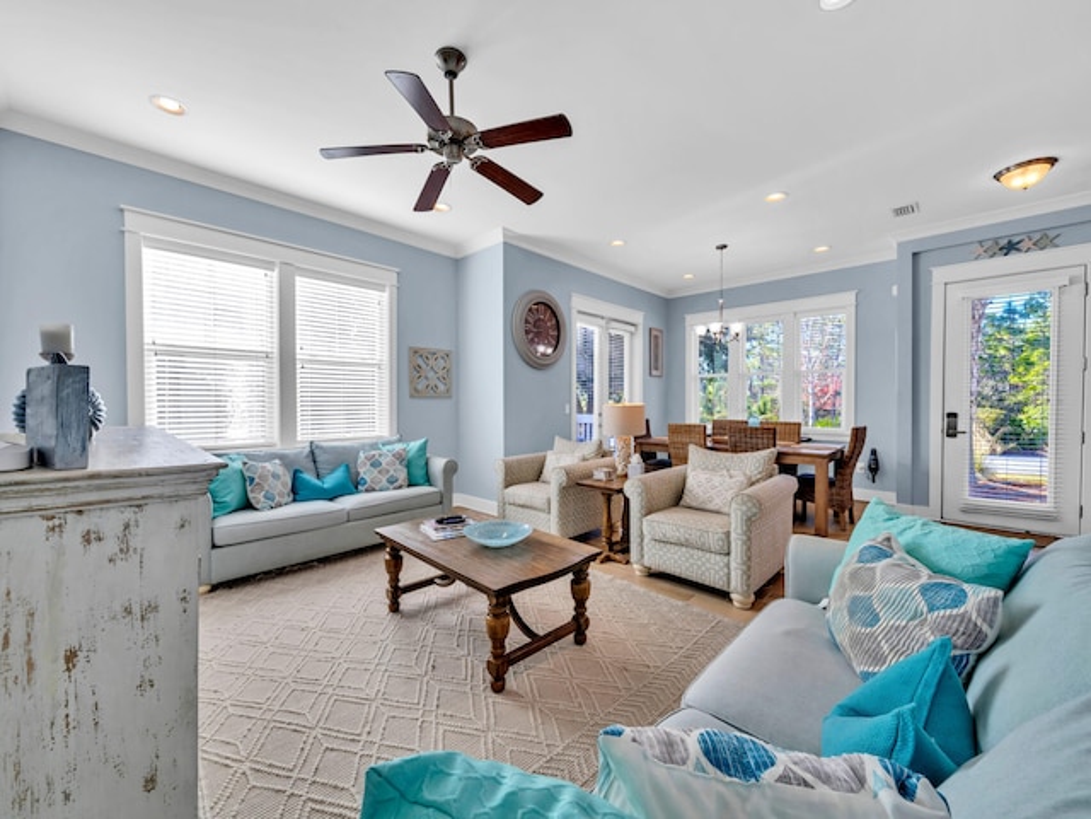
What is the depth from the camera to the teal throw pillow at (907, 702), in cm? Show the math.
Opposite edges: (822, 723), (974, 724)
Real size across the view ≈ 27.9 cm
Apparent size = sqrt((974 - 822)^2 + (724 - 723)^2) = 152 px
Focal length ≈ 470 px
Depth = focal length * real size / apparent size = 470 * 27.9 / 152 = 86.3 cm
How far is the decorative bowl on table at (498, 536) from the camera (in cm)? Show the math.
Opposite edges: (463, 532), (532, 532)
Real size across the view ≈ 36.5 cm
Apparent size = 532 - 463 = 69 px
Depth = focal length * real size / apparent size = 470 * 36.5 / 69 = 248.6 cm
